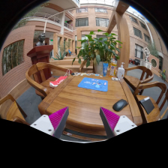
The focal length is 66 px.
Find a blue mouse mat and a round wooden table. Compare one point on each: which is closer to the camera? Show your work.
Blue mouse mat: at (94, 85), depth ≈ 59.1 cm
Round wooden table: at (79, 101), depth ≈ 41.0 cm
Depths: 41.0 < 59.1
Closer to the camera: round wooden table
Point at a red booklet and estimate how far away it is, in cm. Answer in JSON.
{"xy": [57, 81], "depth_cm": 94.7}
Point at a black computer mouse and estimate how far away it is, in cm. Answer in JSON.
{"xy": [120, 105], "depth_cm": 33.3}
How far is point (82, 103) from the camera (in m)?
0.393
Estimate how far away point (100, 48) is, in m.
1.096
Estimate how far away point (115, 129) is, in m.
0.064
